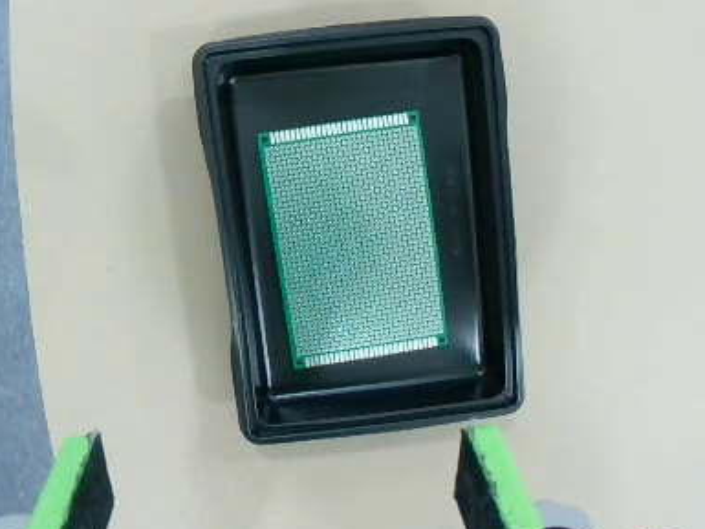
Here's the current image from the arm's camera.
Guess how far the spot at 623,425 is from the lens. Depth: 0.361 metres.
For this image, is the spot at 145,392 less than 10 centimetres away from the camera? No
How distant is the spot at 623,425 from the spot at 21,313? I'd say 1.136 metres.
